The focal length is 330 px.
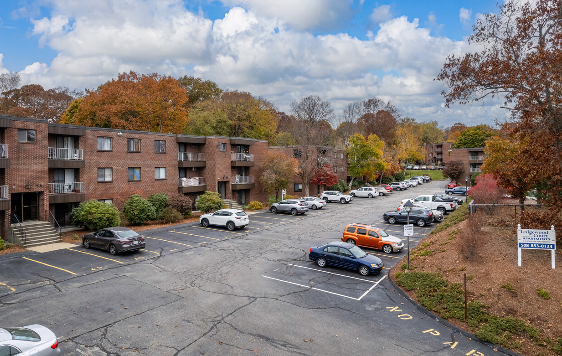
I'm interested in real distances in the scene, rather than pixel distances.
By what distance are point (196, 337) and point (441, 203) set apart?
1169 inches

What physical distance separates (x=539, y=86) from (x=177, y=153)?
2855cm

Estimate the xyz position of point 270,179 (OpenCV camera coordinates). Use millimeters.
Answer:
(-1233, 211, 38407)

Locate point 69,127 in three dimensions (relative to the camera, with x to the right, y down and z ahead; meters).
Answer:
(-15.66, -3.76, 24.25)

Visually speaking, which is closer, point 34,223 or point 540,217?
point 540,217

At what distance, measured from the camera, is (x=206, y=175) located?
116 feet

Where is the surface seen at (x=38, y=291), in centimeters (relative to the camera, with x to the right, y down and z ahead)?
(-958, 449, 1288)

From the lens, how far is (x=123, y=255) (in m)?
18.4

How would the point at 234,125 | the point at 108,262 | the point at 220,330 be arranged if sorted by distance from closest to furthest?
the point at 220,330 < the point at 108,262 < the point at 234,125

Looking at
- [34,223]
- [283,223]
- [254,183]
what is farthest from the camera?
[254,183]

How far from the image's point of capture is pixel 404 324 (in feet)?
35.2

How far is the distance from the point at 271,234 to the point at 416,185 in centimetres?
4950

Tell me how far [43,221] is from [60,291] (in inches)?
461

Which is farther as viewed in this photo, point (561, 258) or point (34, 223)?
point (34, 223)

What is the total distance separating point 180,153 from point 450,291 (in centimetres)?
2734

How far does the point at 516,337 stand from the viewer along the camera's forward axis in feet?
32.3

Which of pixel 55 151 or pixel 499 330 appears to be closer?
pixel 499 330

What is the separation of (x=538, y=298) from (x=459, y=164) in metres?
54.5

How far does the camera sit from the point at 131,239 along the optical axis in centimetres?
1806

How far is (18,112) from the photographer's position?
4613cm

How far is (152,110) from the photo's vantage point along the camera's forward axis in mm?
43242

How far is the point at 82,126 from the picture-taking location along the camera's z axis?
82.9 ft

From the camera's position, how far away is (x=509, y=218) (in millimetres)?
19675
